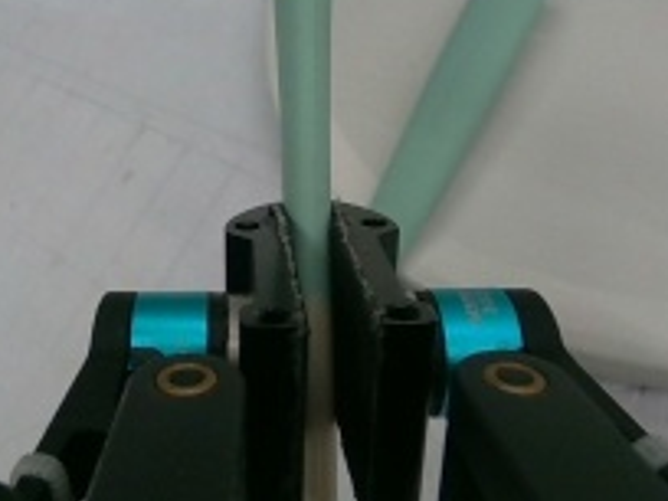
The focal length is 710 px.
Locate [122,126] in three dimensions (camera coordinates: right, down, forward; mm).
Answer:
(-65, -38, 211)

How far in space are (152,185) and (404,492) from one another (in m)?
0.137

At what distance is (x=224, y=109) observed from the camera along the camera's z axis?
0.199 m

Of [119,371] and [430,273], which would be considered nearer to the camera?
[119,371]

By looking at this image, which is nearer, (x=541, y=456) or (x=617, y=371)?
(x=541, y=456)

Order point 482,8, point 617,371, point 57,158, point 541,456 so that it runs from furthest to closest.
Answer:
point 57,158 > point 482,8 > point 617,371 > point 541,456

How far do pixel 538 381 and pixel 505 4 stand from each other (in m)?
0.111

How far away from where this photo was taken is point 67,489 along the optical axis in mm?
64

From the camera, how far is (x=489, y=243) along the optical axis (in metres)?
0.151

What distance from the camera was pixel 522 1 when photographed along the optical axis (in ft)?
0.518

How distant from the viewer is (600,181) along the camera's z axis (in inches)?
5.78

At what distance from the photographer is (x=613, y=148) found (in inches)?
5.84

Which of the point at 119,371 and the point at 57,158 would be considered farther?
the point at 57,158

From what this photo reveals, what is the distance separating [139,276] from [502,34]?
0.350ft

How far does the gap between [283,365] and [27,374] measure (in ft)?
0.452

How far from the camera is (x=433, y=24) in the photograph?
0.169m

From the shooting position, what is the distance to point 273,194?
0.596 ft

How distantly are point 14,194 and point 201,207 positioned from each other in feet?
0.238

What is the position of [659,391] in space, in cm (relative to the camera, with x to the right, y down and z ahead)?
(5.8, 2.6, 13.9)

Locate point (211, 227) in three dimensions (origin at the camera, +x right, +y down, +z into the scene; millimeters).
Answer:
(-33, -6, 184)

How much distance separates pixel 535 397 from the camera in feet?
0.223

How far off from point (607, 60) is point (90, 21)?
0.168m

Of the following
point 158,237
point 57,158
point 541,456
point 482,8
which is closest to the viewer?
point 541,456
